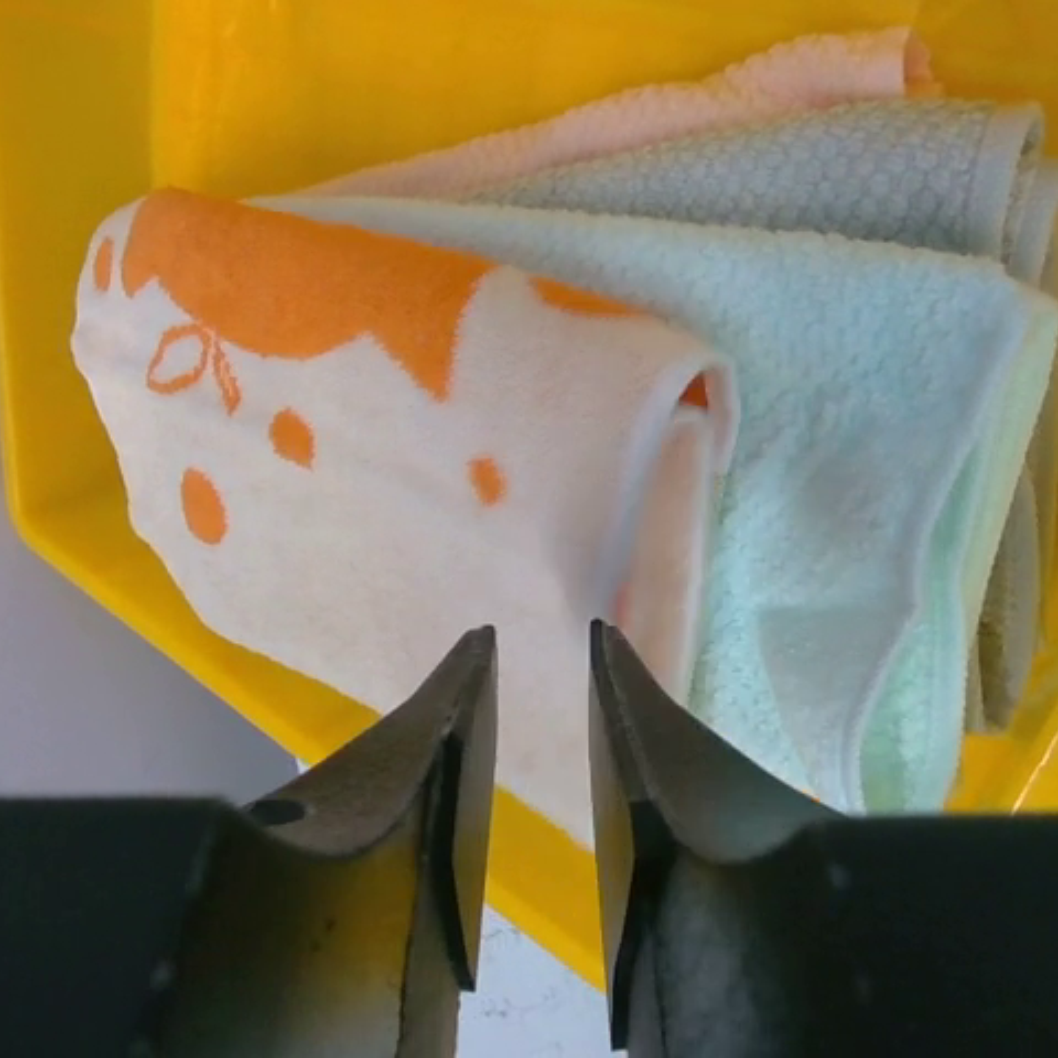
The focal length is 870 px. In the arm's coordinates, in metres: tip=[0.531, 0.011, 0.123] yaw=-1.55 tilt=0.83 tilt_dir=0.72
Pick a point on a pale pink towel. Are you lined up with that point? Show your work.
Pale pink towel: at (810, 71)
Where the gripper would land, going straight down: (632, 590)
Offset right in the picture: about 0.012 m
Offset up in the picture: about 0.102 m
Picture right, in the arm's axes = (cos(yaw), sin(yaw)) = (cos(-1.55), sin(-1.55)) = (0.021, -1.000)
Picture up, in the arm's axes = (-sin(yaw), cos(yaw)) = (1.000, 0.021)
Move = offset right * picture right + offset up * picture up = 0.012 * (0.021, -1.000) + 0.102 * (1.000, 0.021) = (0.102, -0.010) m
New position = tip + move = (0.531, 0.011) + (0.102, -0.010) = (0.633, 0.001) m
Distance to move = sqrt(0.102^2 + (-0.010)^2) = 0.102 m
Lined up (within 0.02 m)? 0.102 >= 0.02, so no
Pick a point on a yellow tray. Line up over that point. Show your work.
Yellow tray: at (104, 100)
Where the gripper would land, going straight down: (632, 590)
Offset right in the picture: about -0.240 m
Offset up in the picture: about 0.125 m
Picture right, in the arm's axes = (cos(yaw), sin(yaw)) = (cos(-1.55), sin(-1.55)) = (0.021, -1.000)
Picture up, in the arm's axes = (-sin(yaw), cos(yaw)) = (1.000, 0.021)
Move = offset right * picture right + offset up * picture up = -0.240 * (0.021, -1.000) + 0.125 * (1.000, 0.021) = (0.120, 0.243) m
New position = tip + move = (0.531, 0.011) + (0.120, 0.243) = (0.651, 0.254) m
Distance to move = sqrt(0.120^2 + 0.243^2) = 0.271 m
Already lined up (within 0.02 m)? 0.271 >= 0.02, so no
